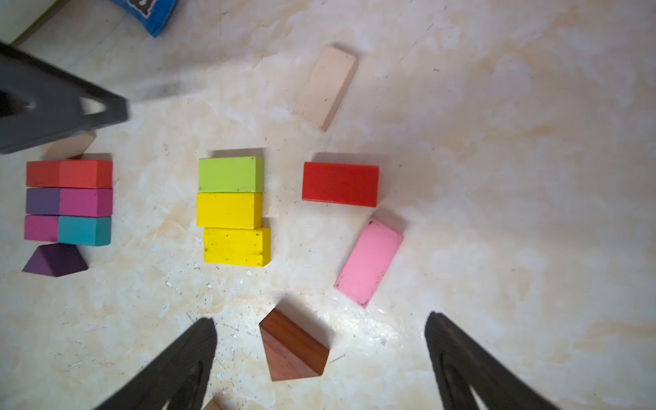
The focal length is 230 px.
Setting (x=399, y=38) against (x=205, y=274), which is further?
(x=205, y=274)

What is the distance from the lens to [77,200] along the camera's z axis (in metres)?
0.26

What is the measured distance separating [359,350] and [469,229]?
0.417ft

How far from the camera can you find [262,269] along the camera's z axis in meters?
0.22

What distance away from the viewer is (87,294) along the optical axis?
0.27m

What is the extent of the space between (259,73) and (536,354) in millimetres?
305

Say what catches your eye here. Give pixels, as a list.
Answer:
- blue packet (149, 13)

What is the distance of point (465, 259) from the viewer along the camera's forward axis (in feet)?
0.57

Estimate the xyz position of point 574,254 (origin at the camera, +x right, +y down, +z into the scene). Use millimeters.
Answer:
(175, 37, 158)

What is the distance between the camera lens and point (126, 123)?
261 mm

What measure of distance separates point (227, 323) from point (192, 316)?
4.1cm

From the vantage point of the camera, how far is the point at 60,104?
96 mm

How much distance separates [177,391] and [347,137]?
0.18m

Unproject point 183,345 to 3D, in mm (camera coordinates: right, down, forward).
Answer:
(-45, 46, 77)

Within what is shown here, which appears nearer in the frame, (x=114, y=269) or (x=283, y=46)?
(x=283, y=46)

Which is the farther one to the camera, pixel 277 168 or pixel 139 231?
pixel 139 231

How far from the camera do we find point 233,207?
0.682 feet

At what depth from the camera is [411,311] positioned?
0.18 meters
